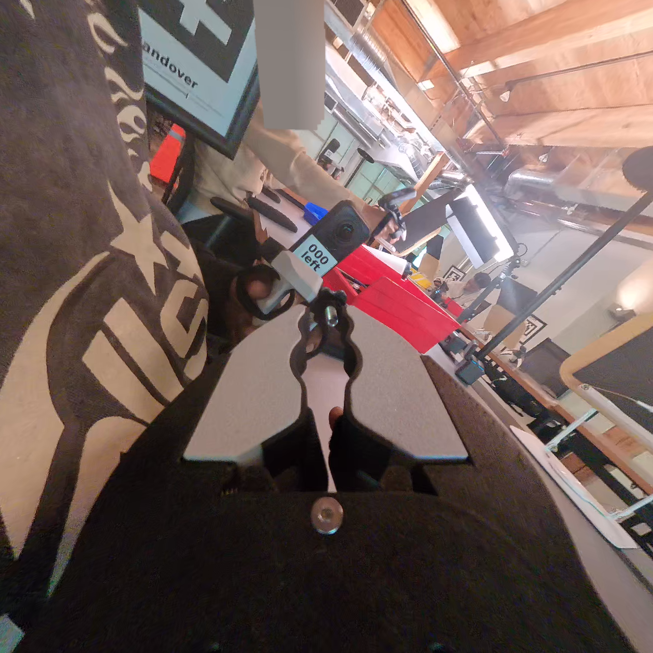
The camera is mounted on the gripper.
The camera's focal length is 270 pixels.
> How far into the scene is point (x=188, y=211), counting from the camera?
about 96.8 cm
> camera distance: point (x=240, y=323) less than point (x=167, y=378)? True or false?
false
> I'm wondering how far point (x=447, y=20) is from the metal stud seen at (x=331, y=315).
about 542.6 cm
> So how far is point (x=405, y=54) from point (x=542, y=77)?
about 203.6 cm
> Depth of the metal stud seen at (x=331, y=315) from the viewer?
about 15.5 cm
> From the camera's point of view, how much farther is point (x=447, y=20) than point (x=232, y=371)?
about 345.2 cm
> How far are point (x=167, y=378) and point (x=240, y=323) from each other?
about 8.6 cm
